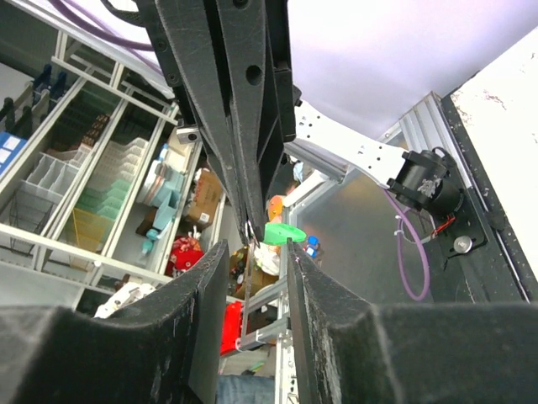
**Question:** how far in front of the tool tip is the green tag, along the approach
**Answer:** 3 cm

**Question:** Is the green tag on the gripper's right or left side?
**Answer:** right

